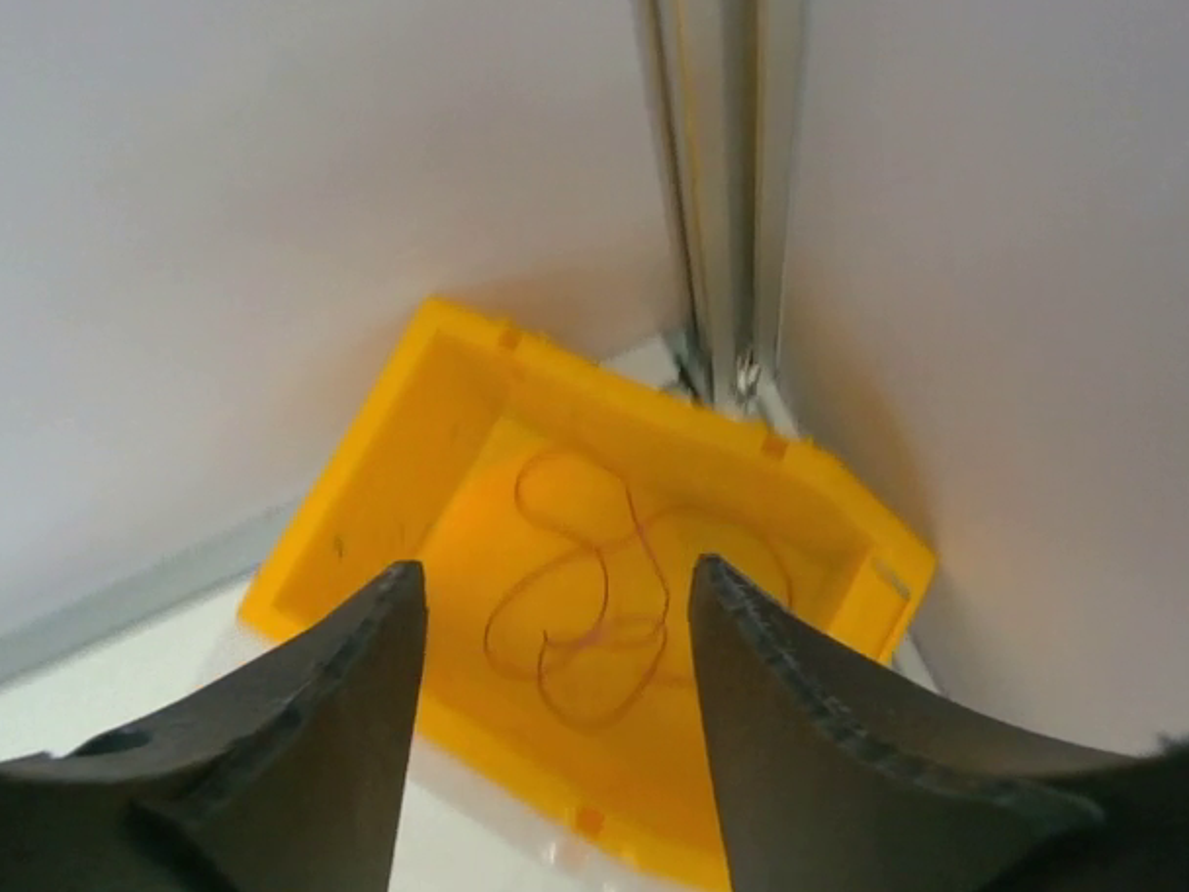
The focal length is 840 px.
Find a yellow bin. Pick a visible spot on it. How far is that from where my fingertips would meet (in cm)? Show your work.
Where the fingertips would meet: at (549, 568), depth: about 14.9 cm
Yellow bin: at (525, 470), depth: about 33.3 cm
Ahead = object depth - fingertip depth = 33.3 - 14.9 = 18.4 cm
Right of the fingertips: about -1.1 cm
Down from the fingertips: about -1.6 cm
Total distance = sqrt(ahead^2 + right^2 + down^2) = sqrt(18.4^2 + (-1.1)^2 + (-1.6)^2) = 18.5 cm
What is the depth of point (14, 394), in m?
0.250
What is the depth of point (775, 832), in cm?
9.0
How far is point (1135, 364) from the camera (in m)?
0.137
